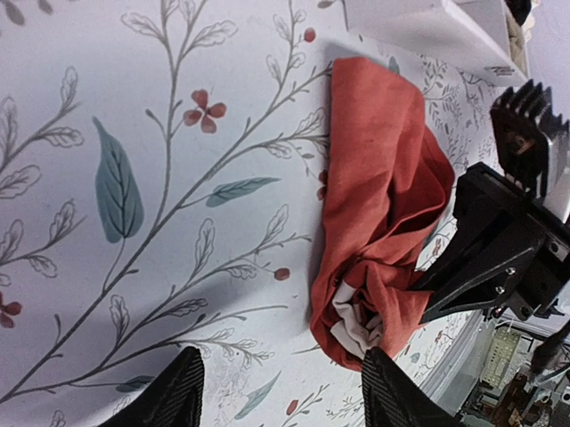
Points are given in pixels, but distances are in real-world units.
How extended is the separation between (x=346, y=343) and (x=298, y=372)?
0.108 feet

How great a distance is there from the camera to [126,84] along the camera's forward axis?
7.3cm

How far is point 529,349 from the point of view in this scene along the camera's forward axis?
2.023 ft

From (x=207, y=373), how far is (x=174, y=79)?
106mm

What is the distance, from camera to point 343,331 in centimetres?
12.7

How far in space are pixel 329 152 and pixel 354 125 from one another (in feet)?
0.051

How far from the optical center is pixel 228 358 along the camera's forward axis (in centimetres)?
11.0

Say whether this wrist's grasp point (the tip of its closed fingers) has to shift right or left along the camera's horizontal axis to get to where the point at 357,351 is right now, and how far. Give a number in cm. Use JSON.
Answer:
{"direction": "right", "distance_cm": 3.3}

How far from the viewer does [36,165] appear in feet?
0.200

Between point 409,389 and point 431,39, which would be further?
point 431,39

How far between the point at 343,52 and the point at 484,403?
4.982m

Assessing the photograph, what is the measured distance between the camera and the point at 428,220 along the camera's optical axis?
0.150 metres

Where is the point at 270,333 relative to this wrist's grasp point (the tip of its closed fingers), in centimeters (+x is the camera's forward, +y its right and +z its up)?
(2.8, -0.5, -0.1)

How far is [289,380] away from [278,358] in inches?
0.75

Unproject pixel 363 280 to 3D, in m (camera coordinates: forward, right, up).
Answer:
(0.129, 0.036, -0.032)

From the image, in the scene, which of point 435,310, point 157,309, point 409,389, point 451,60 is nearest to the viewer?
point 409,389

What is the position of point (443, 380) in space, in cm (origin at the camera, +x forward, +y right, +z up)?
(34.9, 23.2, -24.7)

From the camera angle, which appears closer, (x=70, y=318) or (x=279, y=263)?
(x=70, y=318)

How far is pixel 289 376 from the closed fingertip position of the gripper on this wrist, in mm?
52

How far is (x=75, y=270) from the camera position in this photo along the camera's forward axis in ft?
0.234

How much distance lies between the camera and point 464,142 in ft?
0.774

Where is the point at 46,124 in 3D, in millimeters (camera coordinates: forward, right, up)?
(61, -62, 22)

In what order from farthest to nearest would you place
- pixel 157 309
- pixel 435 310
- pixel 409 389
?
pixel 435 310 > pixel 157 309 > pixel 409 389

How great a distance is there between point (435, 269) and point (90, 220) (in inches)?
6.34

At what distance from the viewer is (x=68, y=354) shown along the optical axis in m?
0.071

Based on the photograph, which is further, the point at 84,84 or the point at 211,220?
the point at 211,220

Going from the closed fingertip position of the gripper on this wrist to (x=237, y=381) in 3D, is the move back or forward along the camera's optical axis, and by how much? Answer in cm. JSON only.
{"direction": "forward", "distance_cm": 2.1}
